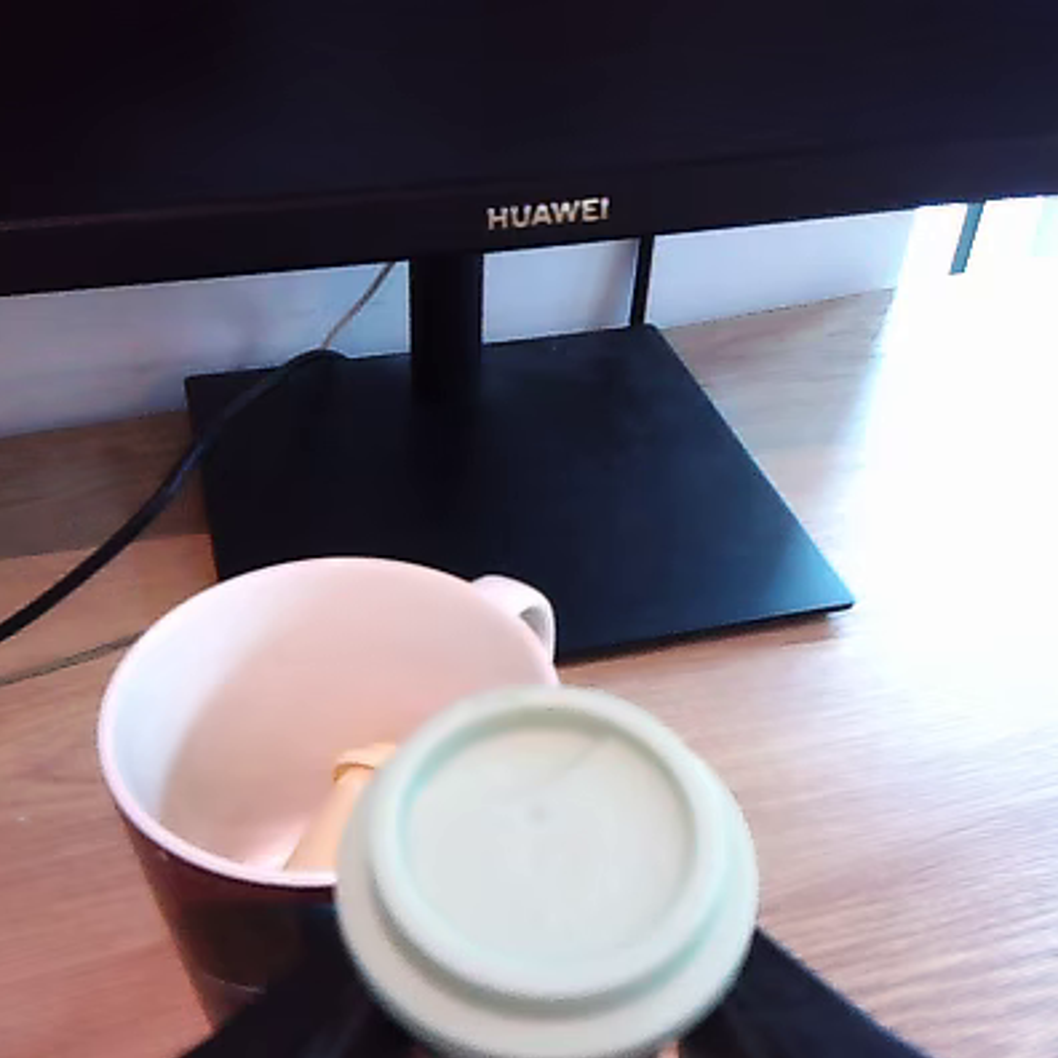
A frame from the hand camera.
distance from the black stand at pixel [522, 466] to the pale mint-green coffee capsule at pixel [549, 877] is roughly 322 mm
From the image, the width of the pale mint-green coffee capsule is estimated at 33 mm.
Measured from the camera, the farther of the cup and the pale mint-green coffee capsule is the cup.
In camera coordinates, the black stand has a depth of 408 mm.
